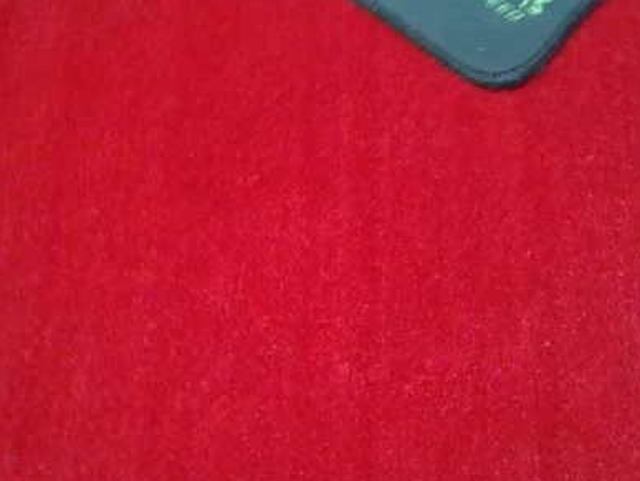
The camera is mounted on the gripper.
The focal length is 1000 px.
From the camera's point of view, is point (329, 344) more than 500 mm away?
no
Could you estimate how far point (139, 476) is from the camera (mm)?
334 mm
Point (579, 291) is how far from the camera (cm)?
34.8 cm
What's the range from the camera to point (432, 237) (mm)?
357 mm
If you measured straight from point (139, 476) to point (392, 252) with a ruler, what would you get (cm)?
11.5 cm
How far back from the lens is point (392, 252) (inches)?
14.0 in
